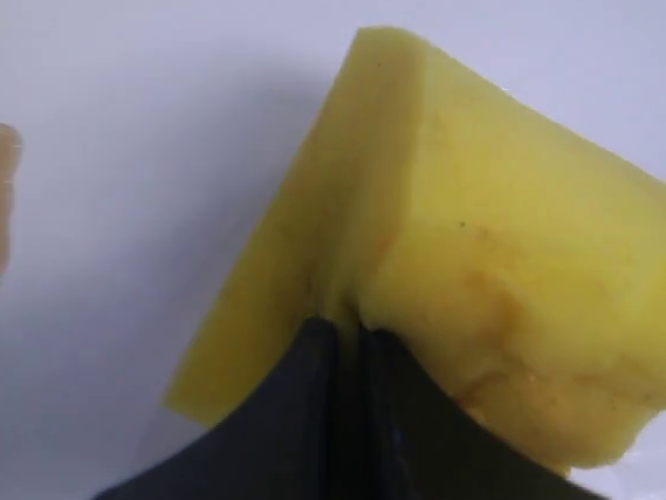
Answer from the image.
### Given the spot at pixel 21,334 and the spot at pixel 179,0, return the one closer to the camera.
spot at pixel 21,334

### Estimate depth: the spot at pixel 654,38. (Unit: cm)
21

### Camera-to-spot at pixel 162,278 range in cm?
17

### Can you tell me whether the spot at pixel 244,205 or the spot at pixel 486,495 is closer to the camera?
spot at pixel 486,495

### Distance of the spot at pixel 321,19 from the lens in cm?
20

